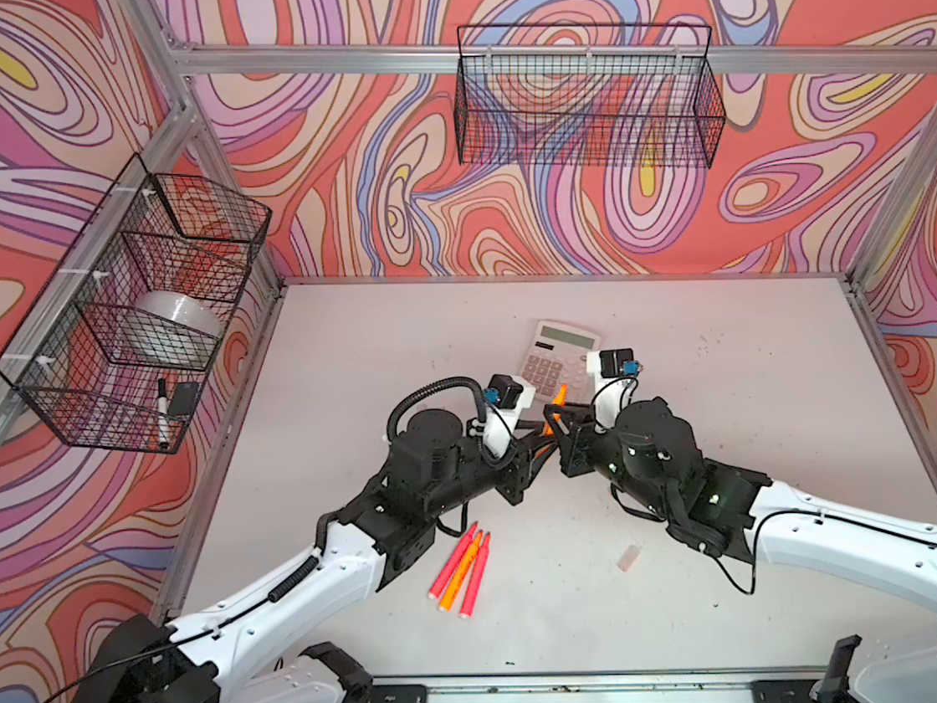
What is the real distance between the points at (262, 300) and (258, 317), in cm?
4.2
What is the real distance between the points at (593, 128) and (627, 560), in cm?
69.9
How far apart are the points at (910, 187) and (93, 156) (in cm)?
128.6
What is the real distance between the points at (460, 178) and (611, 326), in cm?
39.0
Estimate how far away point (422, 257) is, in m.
1.237
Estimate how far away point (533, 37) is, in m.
0.936
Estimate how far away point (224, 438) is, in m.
1.048
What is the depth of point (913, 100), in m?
1.005
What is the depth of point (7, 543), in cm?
63.9
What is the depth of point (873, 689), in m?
0.608
